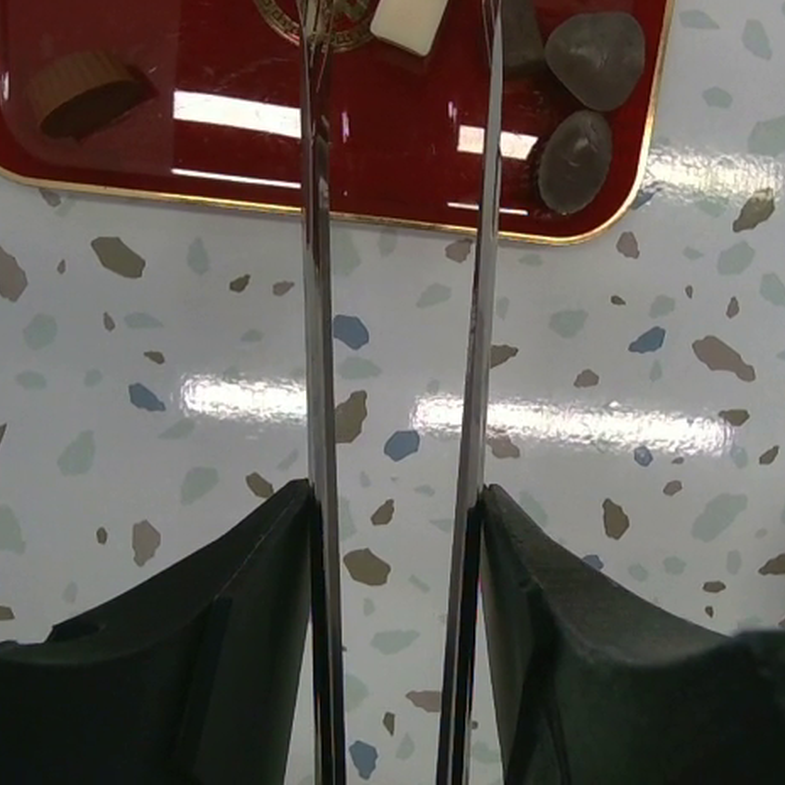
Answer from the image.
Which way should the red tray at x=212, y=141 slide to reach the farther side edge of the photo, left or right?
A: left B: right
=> B
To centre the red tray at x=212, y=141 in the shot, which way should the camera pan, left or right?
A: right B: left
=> B
